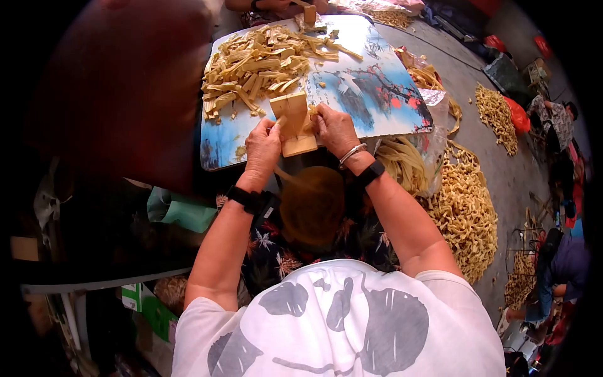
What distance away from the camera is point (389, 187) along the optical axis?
0.972 ft

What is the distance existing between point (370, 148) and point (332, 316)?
21.07 inches

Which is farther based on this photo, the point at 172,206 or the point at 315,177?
the point at 315,177

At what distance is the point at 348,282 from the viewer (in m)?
0.288

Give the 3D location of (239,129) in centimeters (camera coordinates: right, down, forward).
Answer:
(-14.4, -17.9, 41.5)

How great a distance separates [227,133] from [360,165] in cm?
31.2

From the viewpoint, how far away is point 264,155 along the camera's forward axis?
12.51 inches

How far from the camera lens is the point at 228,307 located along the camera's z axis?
10.01 inches

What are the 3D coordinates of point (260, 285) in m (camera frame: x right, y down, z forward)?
(-0.098, 0.194, 0.431)

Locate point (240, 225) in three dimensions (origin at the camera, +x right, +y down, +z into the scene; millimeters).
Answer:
(-96, 32, 297)

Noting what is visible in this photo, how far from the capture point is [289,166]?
89.9 centimetres

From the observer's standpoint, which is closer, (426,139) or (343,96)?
(343,96)

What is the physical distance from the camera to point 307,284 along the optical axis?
0.294m

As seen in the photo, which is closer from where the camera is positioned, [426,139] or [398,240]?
[398,240]

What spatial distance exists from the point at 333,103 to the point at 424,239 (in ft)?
1.140

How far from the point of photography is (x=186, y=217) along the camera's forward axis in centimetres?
67.1

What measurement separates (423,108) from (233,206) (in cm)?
50.5

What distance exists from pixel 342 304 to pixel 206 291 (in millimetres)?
204

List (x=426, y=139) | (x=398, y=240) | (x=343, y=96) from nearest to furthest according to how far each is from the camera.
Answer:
1. (x=398, y=240)
2. (x=343, y=96)
3. (x=426, y=139)

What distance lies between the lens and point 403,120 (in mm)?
387

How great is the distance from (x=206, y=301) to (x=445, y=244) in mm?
374

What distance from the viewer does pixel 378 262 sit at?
441 mm

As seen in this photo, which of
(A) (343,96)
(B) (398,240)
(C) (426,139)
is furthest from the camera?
(C) (426,139)
